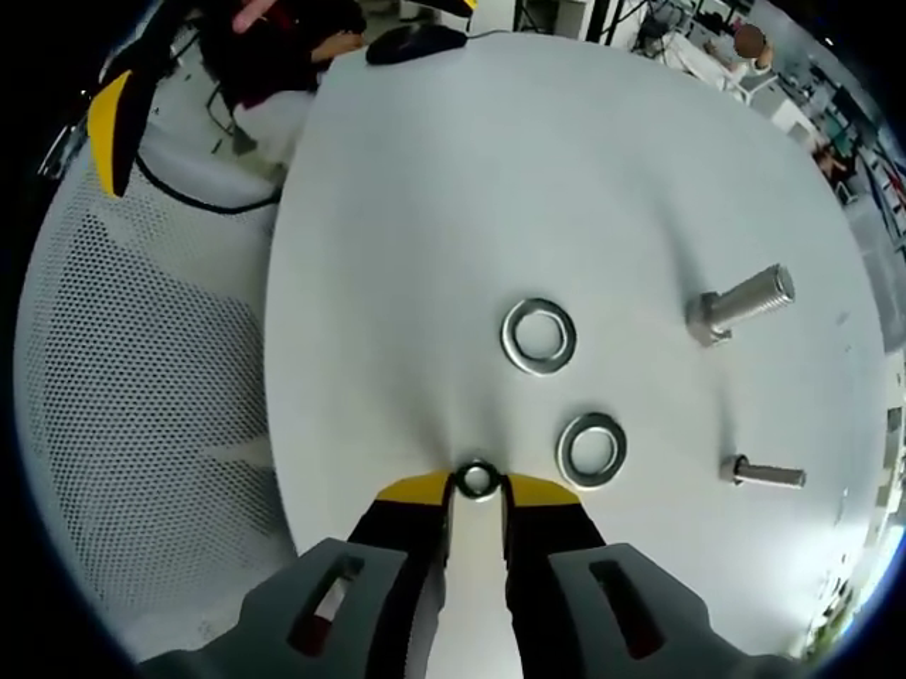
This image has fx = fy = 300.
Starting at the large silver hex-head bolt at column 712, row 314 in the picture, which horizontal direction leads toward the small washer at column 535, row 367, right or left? Left
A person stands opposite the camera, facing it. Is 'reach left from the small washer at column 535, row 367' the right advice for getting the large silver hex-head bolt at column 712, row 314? Yes
